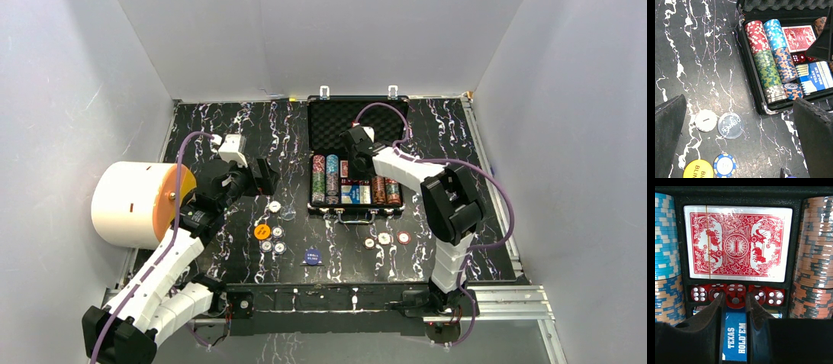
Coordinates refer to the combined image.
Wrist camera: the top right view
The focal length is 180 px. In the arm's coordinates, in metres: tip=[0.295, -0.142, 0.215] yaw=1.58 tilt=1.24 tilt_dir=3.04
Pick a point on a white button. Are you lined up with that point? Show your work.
White button: pixel (706, 120)
Spot straight below the gripper: (705, 124)
Error right in the picture: about 0.001 m
Error up in the picture: about 0.006 m
Picture right, in the arm's axes = (cos(yaw), sin(yaw)) = (cos(1.58), sin(1.58)) = (-0.009, 1.000)
Picture up, in the arm's axes = (-sin(yaw), cos(yaw)) = (-1.000, -0.009)
Move = error right * picture right + error up * picture up = 0.001 * (-0.009, 1.000) + 0.006 * (-1.000, -0.009) = (-0.006, 0.001) m
Target = tip + move = (0.295, -0.142) + (-0.006, 0.001) = (0.289, -0.141) m
Length of the move = sqrt((-0.006)^2 + 0.001^2) = 0.006 m
Lined up (within 0.02 m)? 0.006 < 0.02, so yes
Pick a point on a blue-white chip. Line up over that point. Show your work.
Blue-white chip: pixel (724, 165)
Spot straight below the gripper: (705, 124)
Error right in the picture: about 0.039 m
Error up in the picture: about -0.069 m
Picture right, in the arm's axes = (cos(yaw), sin(yaw)) = (cos(1.58), sin(1.58)) = (-0.009, 1.000)
Picture up, in the arm's axes = (-sin(yaw), cos(yaw)) = (-1.000, -0.009)
Move = error right * picture right + error up * picture up = 0.039 * (-0.009, 1.000) + (-0.069) * (-1.000, -0.009) = (0.069, 0.040) m
Target = tip + move = (0.295, -0.142) + (0.069, 0.040) = (0.364, -0.102) m
Length of the move = sqrt(0.069^2 + 0.040^2) = 0.080 m
Already lined up (within 0.02 m)? 0.080 >= 0.02, so no
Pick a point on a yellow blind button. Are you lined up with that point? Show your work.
Yellow blind button: pixel (698, 170)
Spot straight below the gripper: (705, 124)
Error right in the picture: about -0.006 m
Error up in the picture: about -0.076 m
Picture right, in the arm's axes = (cos(yaw), sin(yaw)) = (cos(1.58), sin(1.58)) = (-0.009, 1.000)
Picture up, in the arm's axes = (-sin(yaw), cos(yaw)) = (-1.000, -0.009)
Move = error right * picture right + error up * picture up = -0.006 * (-0.009, 1.000) + (-0.076) * (-1.000, -0.009) = (0.076, -0.005) m
Target = tip + move = (0.295, -0.142) + (0.076, -0.005) = (0.371, -0.147) m
Length of the move = sqrt(0.076^2 + (-0.005)^2) = 0.076 m
Lined up (within 0.02 m)? 0.076 >= 0.02, so no
